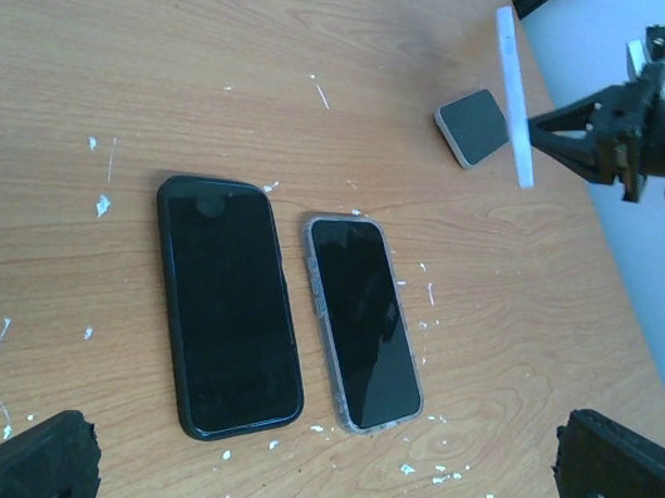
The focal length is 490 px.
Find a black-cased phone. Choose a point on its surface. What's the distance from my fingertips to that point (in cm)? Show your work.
Where the fingertips would meet: at (326, 440), depth ≈ 9.5 cm
Black-cased phone: at (230, 304), depth ≈ 28.6 cm
Forward = object depth − fingertip depth = 28.6 − 9.5 = 19.1 cm
Right of the fingertips ≈ -5.3 cm
Down from the fingertips ≈ -1.0 cm
Total distance = √(forward² + right² + down²) = √(19.1² + (-5.3)² + (-1.0)²) = 19.8 cm
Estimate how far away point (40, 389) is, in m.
0.22
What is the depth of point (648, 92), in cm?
34.4
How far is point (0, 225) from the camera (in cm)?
23.5
